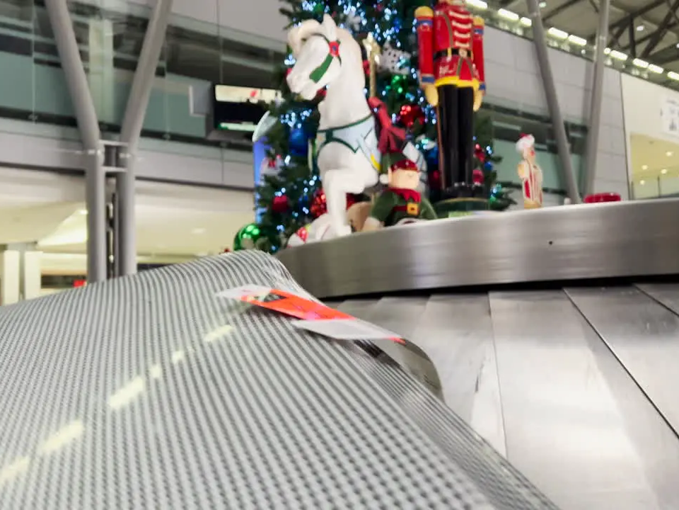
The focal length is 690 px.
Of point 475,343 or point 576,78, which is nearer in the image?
point 475,343

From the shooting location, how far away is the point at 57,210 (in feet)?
34.5

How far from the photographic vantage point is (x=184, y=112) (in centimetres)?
1077

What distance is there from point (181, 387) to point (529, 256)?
2.01 metres

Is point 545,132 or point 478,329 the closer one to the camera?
point 478,329

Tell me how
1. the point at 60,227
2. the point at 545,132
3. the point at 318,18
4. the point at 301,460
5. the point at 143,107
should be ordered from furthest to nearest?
the point at 545,132, the point at 60,227, the point at 143,107, the point at 318,18, the point at 301,460

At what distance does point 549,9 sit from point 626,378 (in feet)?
67.0

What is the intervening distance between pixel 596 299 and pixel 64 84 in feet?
29.9

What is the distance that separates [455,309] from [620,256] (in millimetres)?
613

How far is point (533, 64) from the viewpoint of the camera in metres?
15.1

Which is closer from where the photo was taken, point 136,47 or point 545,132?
point 136,47

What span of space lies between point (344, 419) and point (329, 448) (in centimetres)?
4

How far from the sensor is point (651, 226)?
7.86 feet

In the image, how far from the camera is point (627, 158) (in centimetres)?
1769

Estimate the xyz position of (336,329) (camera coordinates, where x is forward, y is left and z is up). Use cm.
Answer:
(79, 0, -9)

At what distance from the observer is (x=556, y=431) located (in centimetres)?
142

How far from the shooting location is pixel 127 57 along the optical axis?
1043 cm

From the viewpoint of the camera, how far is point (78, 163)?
965cm

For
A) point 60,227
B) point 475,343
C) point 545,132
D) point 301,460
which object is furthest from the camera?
point 545,132

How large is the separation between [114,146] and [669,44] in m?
20.6

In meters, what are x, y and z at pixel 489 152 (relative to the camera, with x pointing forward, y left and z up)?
(6.01, -1.32, 0.90)

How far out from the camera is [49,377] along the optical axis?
75cm

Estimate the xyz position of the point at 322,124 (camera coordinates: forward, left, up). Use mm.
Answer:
(4480, 112, 851)
